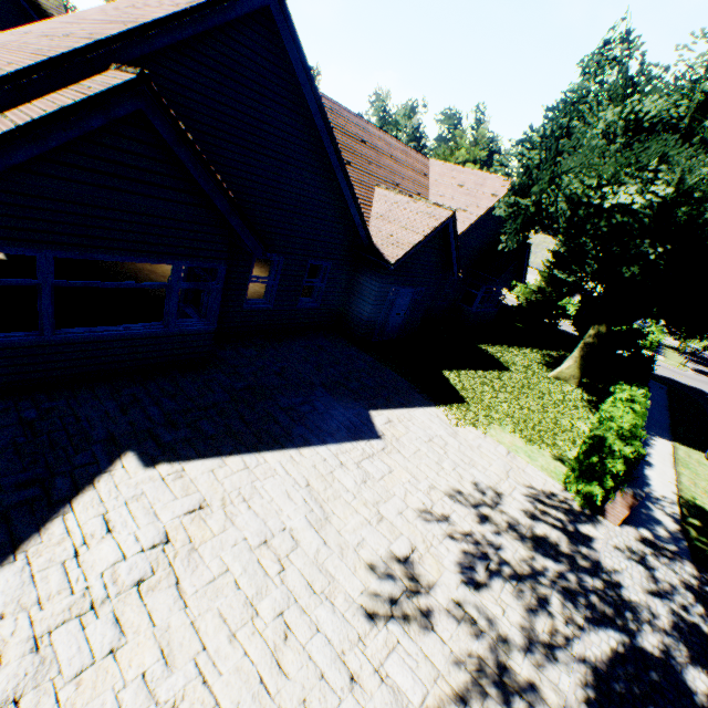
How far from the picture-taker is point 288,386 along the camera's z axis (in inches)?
358

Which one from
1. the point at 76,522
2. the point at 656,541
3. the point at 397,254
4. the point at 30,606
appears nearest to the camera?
the point at 30,606

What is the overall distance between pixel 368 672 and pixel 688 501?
11.1 metres

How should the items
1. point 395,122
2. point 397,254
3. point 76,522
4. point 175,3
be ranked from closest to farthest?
point 76,522 < point 175,3 < point 397,254 < point 395,122

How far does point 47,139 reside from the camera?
15.1ft

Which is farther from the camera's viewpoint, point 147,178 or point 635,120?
point 635,120

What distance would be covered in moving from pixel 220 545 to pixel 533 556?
555 centimetres

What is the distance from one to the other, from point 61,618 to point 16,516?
1.58 metres

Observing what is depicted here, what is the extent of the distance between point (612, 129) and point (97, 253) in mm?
15934

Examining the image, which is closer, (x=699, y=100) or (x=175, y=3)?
(x=175, y=3)

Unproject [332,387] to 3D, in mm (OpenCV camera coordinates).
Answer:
(-594, 929, 9742)

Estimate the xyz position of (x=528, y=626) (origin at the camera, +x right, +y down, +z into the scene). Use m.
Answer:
(2.61, 4.08, 5.30)

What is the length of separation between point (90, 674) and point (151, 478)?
2468 millimetres

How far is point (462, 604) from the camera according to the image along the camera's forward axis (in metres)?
5.29

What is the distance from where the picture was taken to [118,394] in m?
6.94

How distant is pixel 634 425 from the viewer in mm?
9242

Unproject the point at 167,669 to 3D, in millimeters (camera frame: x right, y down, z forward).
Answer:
(-1917, 3248, 3641)

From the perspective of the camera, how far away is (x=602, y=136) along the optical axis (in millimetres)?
11844

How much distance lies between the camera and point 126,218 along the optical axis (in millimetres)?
6125

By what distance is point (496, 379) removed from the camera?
14219mm

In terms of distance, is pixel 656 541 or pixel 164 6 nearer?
pixel 164 6

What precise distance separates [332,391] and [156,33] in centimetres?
777

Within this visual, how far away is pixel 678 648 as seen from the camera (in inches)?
225
